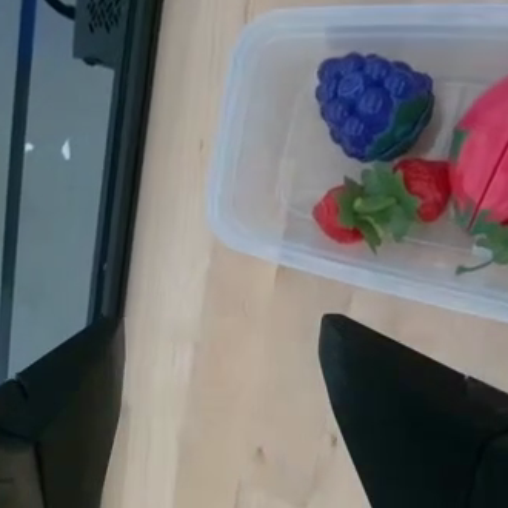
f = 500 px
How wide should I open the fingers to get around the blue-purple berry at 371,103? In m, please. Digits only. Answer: 0.049
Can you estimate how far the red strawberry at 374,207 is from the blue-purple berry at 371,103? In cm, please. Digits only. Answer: 4.8
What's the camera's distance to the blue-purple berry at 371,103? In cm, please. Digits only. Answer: 22.3
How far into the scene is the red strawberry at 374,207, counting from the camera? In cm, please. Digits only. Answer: 23.9
